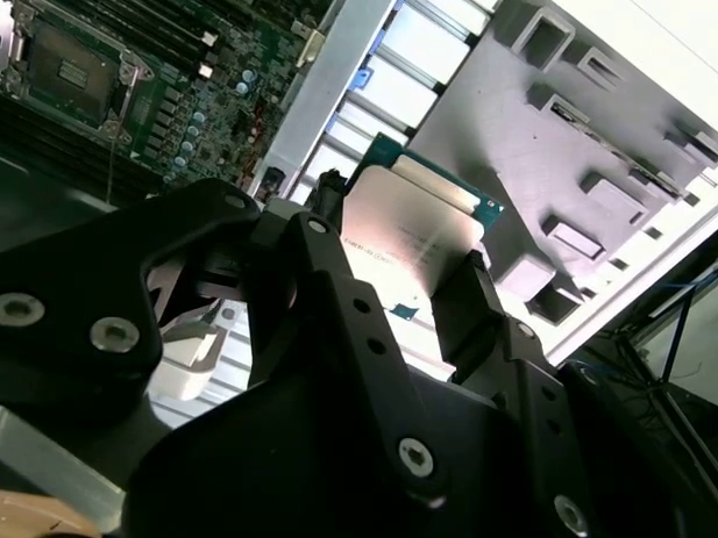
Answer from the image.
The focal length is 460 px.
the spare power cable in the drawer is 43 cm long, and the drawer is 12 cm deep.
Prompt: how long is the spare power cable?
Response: 43 cm

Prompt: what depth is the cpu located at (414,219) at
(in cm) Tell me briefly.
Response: I'd estimate 14.5 cm.

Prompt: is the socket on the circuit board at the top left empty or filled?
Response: it looks empty, with no chip sitting in it.

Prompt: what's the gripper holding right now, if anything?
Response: it's holding a cpu with a silver metal top between its black fingers.

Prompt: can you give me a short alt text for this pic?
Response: a black robot gripper works over computer hardware, with a green circuit board in the corner.

